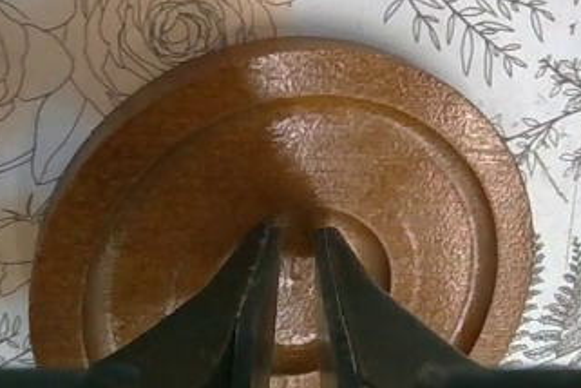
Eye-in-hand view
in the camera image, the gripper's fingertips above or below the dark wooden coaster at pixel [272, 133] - below
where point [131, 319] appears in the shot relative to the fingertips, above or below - below
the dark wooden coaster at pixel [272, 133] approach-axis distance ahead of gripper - 0.010 m
